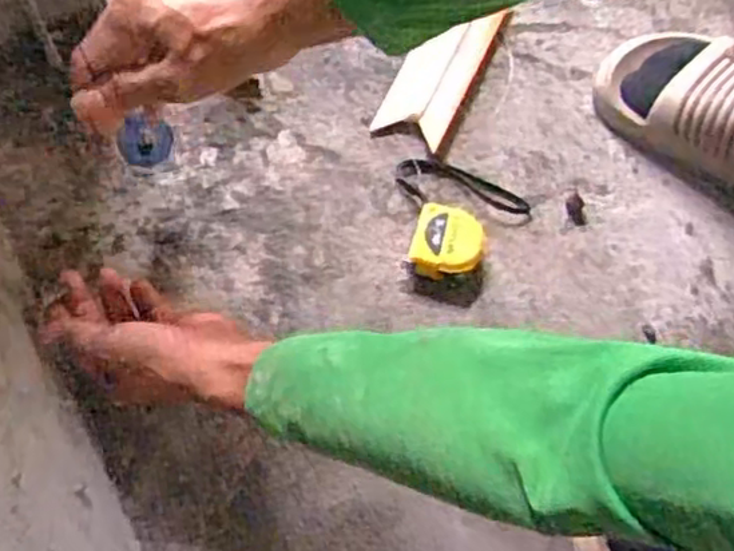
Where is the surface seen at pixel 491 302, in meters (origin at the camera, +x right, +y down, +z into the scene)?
(0.096, 0.021, 0.662)

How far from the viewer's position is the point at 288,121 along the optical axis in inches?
27.91

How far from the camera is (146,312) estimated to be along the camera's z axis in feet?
2.045

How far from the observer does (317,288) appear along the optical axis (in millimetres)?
662

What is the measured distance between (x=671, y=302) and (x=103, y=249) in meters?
0.445

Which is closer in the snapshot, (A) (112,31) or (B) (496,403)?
(B) (496,403)

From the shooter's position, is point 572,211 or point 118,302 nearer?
point 118,302

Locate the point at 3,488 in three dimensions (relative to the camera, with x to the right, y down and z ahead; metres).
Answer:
(-0.167, 0.098, 0.381)

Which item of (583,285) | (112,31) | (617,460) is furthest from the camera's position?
(583,285)

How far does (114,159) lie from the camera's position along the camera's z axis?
0.680 m

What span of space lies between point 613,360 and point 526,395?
44 millimetres

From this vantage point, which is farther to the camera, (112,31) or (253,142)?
(253,142)

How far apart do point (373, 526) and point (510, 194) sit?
286 mm

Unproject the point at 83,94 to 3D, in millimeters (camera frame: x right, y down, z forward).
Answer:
(-164, -105, 482)

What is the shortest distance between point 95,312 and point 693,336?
447mm

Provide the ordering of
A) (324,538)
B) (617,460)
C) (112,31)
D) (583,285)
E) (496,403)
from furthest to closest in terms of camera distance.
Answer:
(583,285) > (324,538) > (112,31) > (496,403) > (617,460)

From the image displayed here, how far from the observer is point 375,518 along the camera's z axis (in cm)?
60.9

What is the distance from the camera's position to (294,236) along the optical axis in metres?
0.674

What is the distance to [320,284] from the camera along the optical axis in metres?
0.663

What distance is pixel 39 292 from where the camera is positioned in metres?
0.603

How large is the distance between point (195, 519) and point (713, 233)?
1.504 feet

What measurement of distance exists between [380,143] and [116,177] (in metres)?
0.218

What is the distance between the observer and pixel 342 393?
1.536 feet
